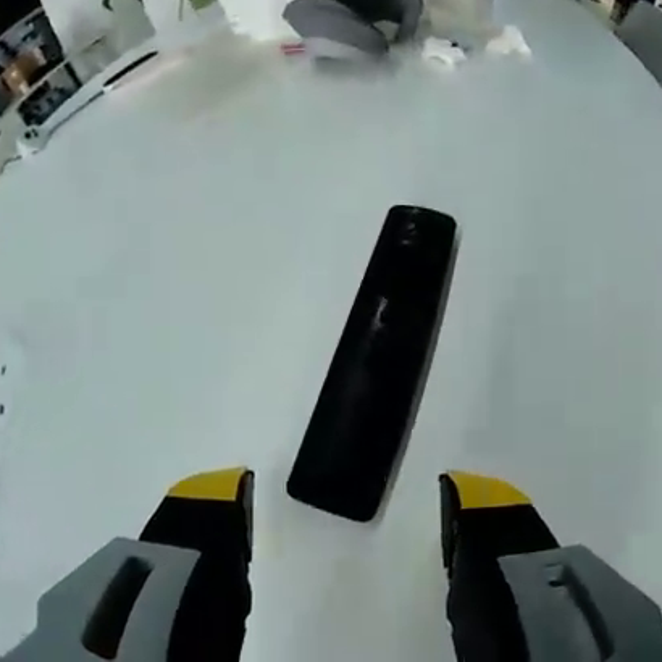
The long black remote at (354,436) has a width of 40 mm.
